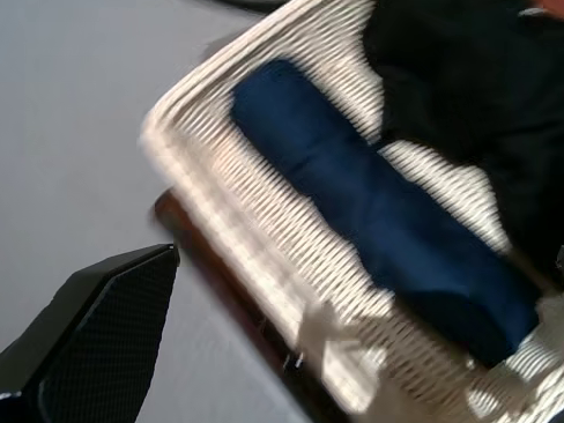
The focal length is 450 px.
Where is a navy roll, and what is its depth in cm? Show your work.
Position in the image: (391, 222)
Opposite edges: (236, 84), (519, 343)
Size in the image = √((519 - 236)² + (343 - 84)²) = 384 px
Real size ≈ 24.8 cm
Depth = focal length · real size / size in the image = 450 · 24.8 / 384 = 29.1 cm
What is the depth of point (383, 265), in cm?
27.6
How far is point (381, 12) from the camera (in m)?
0.336
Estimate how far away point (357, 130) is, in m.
0.311
